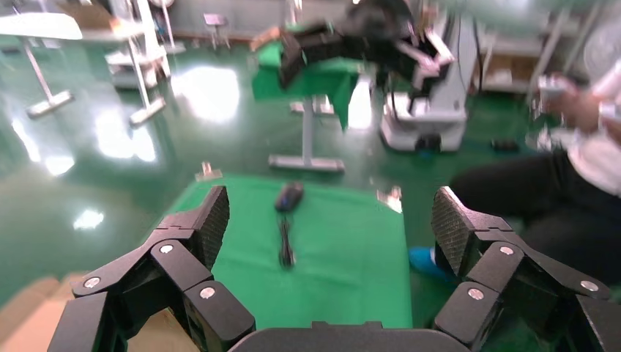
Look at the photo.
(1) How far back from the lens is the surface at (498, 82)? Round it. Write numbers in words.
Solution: Three hundred forty centimetres.
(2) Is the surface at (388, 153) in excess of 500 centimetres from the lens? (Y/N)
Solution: N.
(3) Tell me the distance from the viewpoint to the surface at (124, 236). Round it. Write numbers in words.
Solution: One hundred seventy-six centimetres.
